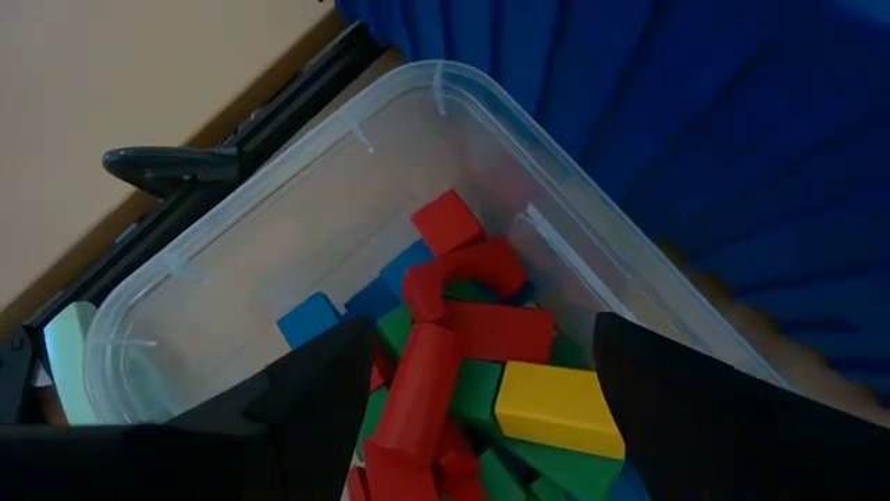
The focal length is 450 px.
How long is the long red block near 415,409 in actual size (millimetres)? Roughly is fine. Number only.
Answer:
58
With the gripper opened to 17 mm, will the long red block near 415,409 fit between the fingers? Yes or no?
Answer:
no
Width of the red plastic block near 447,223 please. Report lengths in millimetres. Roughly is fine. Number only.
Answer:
29
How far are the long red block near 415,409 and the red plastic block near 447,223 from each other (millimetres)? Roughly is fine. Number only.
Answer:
97
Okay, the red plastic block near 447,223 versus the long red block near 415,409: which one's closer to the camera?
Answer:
long red block
